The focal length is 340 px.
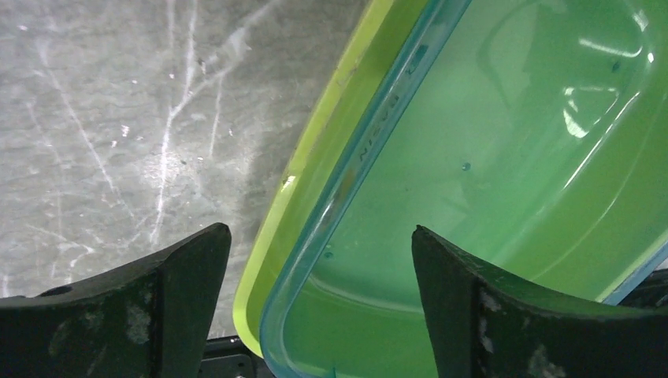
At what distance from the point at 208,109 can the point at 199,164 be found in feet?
0.136

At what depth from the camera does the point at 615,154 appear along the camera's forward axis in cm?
27.9

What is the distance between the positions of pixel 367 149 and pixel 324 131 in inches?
0.88

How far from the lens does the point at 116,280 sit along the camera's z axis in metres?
0.083

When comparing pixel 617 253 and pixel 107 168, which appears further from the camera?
pixel 617 253

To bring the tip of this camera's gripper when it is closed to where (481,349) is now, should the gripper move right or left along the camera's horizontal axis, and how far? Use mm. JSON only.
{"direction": "right", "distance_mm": 41}

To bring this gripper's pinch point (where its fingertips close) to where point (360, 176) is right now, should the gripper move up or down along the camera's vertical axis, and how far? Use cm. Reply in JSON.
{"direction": "up", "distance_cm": 2.5}

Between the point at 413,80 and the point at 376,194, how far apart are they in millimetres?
135

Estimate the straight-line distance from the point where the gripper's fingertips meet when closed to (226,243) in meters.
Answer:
0.040

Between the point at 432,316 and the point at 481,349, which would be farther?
the point at 432,316

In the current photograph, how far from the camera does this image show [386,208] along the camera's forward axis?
28.6cm

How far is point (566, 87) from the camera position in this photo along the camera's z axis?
0.261m

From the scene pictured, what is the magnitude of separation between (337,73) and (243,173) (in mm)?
127

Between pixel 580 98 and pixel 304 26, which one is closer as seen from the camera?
pixel 304 26

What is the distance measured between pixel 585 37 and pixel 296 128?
0.723 feet

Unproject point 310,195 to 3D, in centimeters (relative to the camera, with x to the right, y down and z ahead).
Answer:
(-1.1, 0.2, 17.2)

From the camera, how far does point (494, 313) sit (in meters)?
0.073

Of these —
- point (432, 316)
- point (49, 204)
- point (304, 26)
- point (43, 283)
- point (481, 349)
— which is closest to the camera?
point (481, 349)

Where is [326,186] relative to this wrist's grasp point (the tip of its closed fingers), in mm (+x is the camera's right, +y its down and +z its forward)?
(3, -20, 19)

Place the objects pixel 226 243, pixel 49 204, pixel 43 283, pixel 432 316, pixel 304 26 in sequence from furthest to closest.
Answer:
1. pixel 43 283
2. pixel 49 204
3. pixel 304 26
4. pixel 226 243
5. pixel 432 316

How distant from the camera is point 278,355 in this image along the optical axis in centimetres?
21.7

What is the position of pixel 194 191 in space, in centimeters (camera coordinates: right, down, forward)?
(-10.4, 0.0, 25.4)

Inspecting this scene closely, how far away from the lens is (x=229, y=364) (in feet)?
1.101

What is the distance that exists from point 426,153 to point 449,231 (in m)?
0.086

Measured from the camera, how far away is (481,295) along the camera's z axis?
8.0 centimetres

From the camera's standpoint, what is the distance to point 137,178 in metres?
0.241

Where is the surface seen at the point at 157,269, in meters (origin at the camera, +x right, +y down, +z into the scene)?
(-0.047, 0.021, 0.091)
